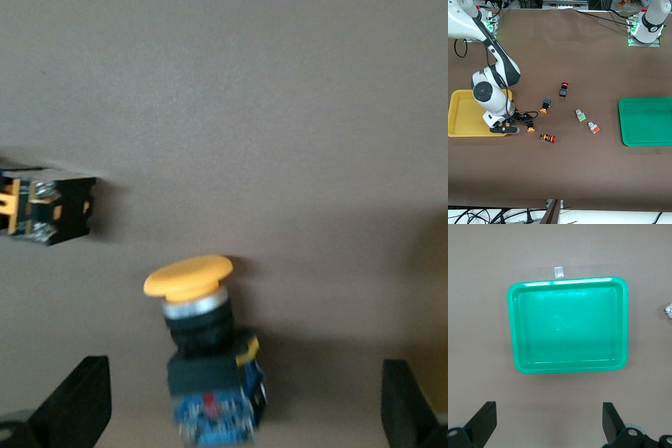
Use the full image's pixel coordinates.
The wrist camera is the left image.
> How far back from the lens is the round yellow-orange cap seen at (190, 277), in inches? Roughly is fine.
I'd estimate 8 in.
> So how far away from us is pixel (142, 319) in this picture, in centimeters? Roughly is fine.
About 24 cm.
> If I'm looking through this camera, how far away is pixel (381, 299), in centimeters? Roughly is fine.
Close to 20 cm.
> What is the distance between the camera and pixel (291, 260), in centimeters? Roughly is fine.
21 cm from the camera.
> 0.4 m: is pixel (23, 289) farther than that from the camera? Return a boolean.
False
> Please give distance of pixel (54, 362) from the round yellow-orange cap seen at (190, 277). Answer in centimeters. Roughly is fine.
The distance is about 11 cm.
